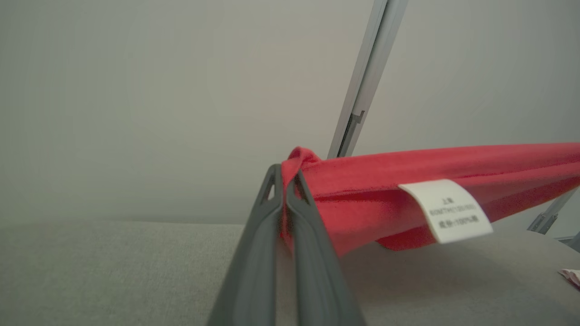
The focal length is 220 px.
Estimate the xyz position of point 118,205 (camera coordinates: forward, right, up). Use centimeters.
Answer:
(47.2, -36.8, -10.5)

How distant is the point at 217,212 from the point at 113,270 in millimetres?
261

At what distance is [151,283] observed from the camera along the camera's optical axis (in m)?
0.27

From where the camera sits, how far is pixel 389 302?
29.3cm

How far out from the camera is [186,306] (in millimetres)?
251

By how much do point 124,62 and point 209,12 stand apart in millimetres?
158

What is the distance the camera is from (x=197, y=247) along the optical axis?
10.90 inches

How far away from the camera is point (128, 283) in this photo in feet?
0.87

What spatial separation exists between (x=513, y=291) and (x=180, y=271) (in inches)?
20.25

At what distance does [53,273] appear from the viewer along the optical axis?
0.26m

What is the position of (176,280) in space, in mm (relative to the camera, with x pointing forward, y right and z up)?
(280, -144, -158)

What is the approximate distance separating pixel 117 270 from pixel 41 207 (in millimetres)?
345

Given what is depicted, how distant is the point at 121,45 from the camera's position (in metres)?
0.33

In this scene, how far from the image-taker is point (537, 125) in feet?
1.81
